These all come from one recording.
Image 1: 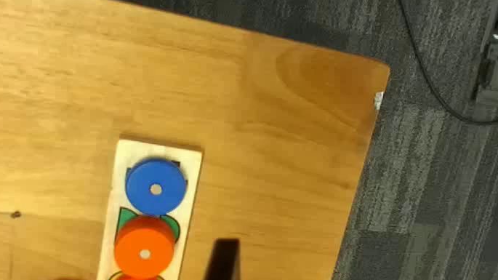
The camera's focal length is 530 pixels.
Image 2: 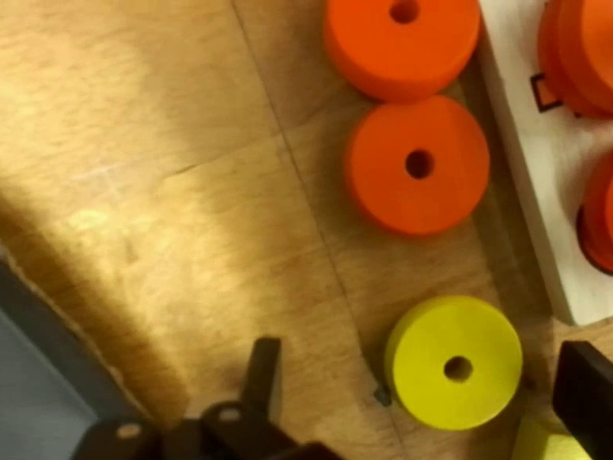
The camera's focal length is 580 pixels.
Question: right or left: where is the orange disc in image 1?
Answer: left

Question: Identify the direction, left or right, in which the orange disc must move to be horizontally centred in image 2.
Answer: left

